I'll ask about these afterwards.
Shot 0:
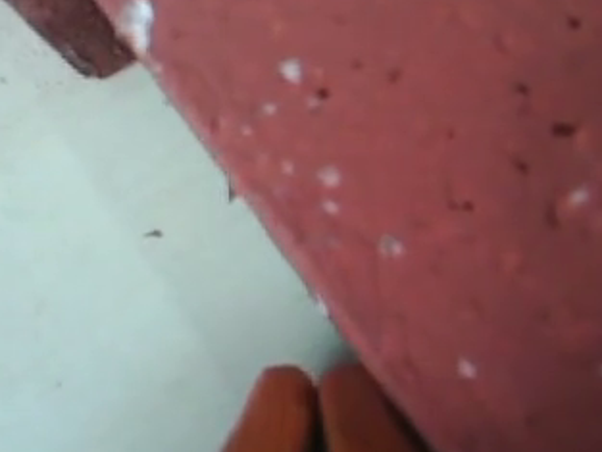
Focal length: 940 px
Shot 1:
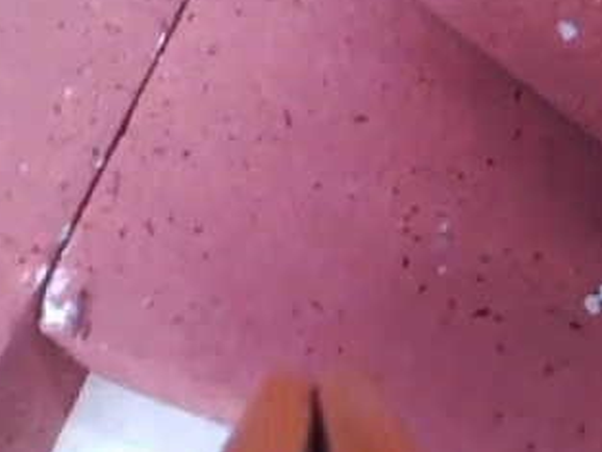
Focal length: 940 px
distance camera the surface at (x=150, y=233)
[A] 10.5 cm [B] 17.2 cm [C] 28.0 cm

[B]

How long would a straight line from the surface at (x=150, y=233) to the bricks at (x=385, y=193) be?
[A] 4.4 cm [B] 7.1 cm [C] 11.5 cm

[A]

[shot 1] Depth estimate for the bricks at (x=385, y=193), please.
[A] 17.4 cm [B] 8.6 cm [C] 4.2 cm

[A]

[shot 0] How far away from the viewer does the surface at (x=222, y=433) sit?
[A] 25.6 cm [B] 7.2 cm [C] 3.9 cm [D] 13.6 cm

[D]

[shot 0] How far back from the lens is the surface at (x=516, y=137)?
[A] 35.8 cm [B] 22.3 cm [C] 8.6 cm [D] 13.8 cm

[C]

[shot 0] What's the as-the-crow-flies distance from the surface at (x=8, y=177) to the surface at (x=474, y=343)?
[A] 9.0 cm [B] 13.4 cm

[A]

